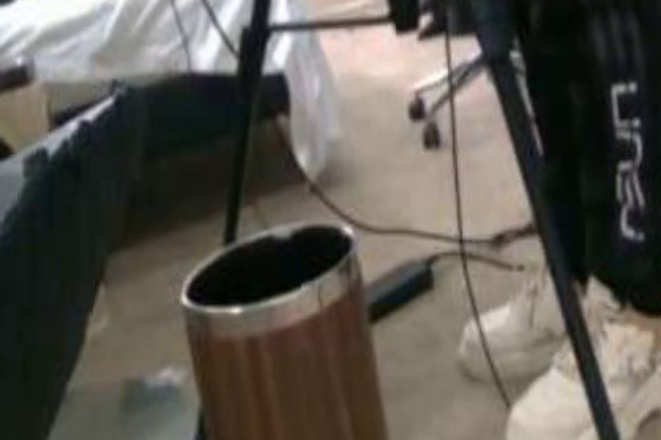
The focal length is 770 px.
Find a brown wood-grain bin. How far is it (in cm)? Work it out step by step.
Position in the image: (291, 395)
Edges: (204, 417), (379, 386)
Apparent size = √((379 - 204)² + (417 - 386)²) = 178 px
True size ≈ 20.2 cm
Depth = focal length × true size / apparent size = 770 × 20.2 / 178 = 87.4 cm
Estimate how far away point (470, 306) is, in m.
1.30
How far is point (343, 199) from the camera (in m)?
1.95
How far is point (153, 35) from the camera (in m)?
1.99
